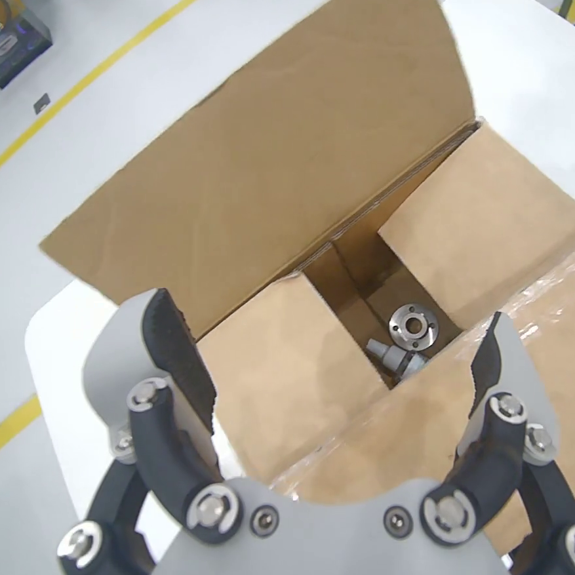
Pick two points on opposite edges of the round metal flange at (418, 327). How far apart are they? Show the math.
Physical size ≈ 5.8 cm
Edge pixels: (389, 327), (438, 327)
Size in the image = 438 - 389 = 49 px
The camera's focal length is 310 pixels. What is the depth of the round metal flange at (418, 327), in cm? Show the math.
Distance = focal length · physical size / size in the image = 310 · 5.8 / 49 = 36.7 cm
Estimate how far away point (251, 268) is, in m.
0.245
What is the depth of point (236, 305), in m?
0.258
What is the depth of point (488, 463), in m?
0.071
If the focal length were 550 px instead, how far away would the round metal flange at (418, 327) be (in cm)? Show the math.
Distance = focal length · physical size / size in the image = 550 · 5.8 / 49 = 65.1 cm
